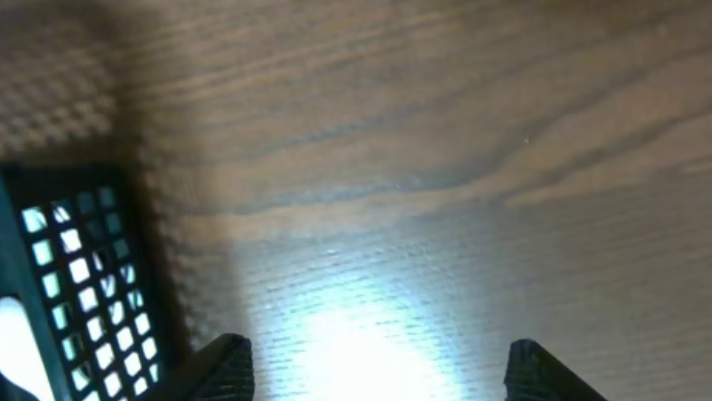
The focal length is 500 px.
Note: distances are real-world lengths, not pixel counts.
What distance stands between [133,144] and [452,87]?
0.505ft

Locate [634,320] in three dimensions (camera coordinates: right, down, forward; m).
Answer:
(0.127, 0.054, 0.222)

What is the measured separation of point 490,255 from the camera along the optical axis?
0.227 m

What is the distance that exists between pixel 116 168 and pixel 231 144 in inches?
2.37

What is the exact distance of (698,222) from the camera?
20.9 cm

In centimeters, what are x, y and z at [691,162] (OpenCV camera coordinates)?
(14.2, -1.6, 20.5)

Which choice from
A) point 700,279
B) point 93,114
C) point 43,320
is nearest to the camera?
point 43,320

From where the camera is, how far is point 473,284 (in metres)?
0.231

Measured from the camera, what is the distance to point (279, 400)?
0.854ft

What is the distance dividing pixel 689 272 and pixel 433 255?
11.3 centimetres

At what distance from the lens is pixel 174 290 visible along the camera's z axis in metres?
0.257

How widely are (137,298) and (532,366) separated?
0.667 feet

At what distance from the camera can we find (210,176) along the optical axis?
9.52 inches

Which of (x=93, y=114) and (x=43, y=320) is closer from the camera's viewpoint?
(x=43, y=320)

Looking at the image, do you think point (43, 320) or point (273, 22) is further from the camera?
point (273, 22)

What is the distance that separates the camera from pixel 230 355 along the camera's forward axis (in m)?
0.091

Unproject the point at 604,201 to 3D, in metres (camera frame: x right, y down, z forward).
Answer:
(0.109, 0.000, 0.214)

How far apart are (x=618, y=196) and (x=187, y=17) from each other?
0.683ft

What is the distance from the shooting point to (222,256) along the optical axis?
0.249 metres

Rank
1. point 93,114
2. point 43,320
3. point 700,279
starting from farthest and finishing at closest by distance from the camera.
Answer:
1. point 93,114
2. point 700,279
3. point 43,320

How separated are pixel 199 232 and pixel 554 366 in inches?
7.95

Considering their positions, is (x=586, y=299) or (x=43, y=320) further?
(x=586, y=299)

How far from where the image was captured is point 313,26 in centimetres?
22.0
